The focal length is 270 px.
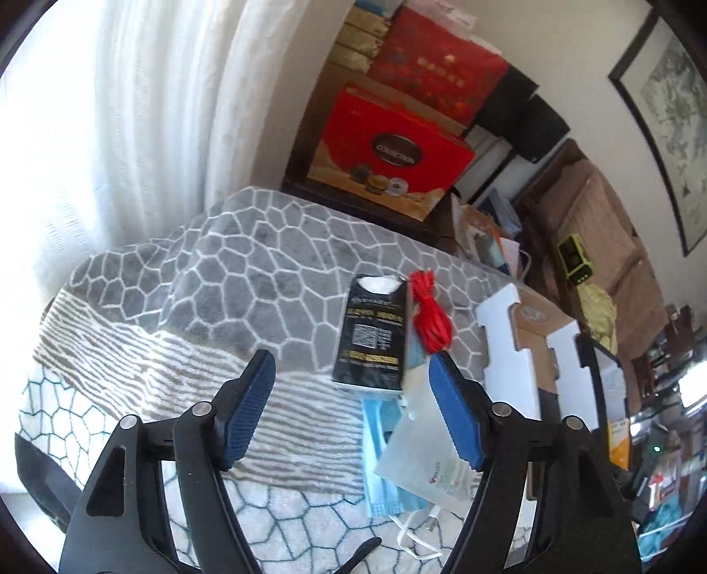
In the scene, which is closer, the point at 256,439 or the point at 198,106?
the point at 256,439

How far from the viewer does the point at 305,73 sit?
0.995 feet

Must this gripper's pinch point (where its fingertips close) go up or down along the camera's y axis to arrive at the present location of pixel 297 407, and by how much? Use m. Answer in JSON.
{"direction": "down", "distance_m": 0.052}

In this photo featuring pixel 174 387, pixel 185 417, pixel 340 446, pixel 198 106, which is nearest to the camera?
pixel 185 417

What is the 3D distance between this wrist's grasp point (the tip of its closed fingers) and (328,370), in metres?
0.081

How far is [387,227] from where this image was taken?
0.662 metres

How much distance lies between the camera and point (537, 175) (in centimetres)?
89.3

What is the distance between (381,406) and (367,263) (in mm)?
143

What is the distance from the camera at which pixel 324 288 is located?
0.241m

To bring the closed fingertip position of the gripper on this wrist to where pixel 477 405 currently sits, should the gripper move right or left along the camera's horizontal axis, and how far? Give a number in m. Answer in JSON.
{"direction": "right", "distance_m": 0.041}

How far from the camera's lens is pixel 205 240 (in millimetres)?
223

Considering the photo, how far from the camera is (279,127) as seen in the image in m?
0.371

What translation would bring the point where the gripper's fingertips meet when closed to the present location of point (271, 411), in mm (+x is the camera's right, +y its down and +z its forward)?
(-55, 53, 39)

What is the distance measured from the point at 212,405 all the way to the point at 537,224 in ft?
3.475

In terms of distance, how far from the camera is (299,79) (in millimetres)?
308

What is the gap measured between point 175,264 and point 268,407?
0.595ft

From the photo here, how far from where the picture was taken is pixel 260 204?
0.263 m

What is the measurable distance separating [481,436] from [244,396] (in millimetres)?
73

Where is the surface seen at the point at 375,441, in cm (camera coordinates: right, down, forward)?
(1.7, 11.1, 17.0)

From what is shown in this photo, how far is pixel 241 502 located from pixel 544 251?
3.142 ft

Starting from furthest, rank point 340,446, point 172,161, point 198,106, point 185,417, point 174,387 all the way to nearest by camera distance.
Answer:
point 172,161
point 198,106
point 340,446
point 174,387
point 185,417

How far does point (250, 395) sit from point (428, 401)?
153 millimetres

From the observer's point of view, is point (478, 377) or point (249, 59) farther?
point (478, 377)

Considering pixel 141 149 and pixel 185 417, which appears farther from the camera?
pixel 141 149

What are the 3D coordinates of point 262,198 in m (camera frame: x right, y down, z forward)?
(-0.094, -0.092, 0.268)

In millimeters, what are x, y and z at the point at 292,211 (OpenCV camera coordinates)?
(-61, -76, 274)

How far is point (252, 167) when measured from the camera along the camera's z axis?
27.8 cm
